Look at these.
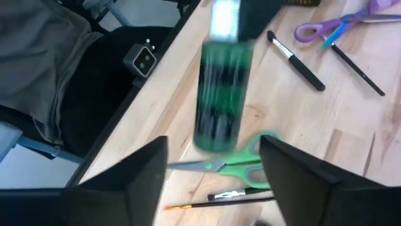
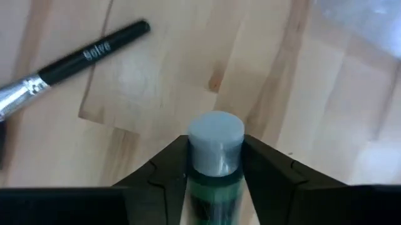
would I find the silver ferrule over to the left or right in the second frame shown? Left
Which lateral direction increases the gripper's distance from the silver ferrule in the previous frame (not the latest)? Left
